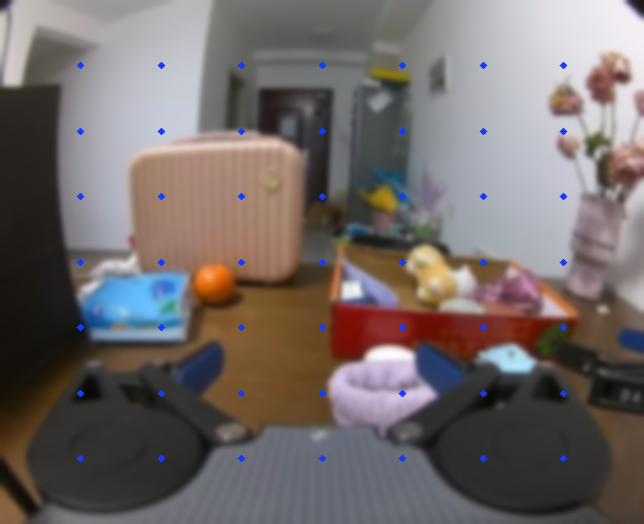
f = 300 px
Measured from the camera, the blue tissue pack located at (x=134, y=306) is 30.4 centimetres away.
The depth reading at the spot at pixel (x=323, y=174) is 457.3 centimetres.
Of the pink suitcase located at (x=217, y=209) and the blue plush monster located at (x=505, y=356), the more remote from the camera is the pink suitcase.
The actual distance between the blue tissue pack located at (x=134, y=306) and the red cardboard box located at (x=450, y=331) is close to 35.9 centimetres.
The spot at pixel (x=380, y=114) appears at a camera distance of 267.9 centimetres.
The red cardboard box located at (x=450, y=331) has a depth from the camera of 29.8 centimetres.
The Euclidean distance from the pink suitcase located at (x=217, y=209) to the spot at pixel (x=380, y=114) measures 276.9 centimetres.
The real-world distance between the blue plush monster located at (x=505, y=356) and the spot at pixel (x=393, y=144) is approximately 291.4 centimetres.
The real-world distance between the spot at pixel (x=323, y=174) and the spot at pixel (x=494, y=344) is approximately 455.8 centimetres.
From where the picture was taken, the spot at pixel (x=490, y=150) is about 129.1 centimetres away.
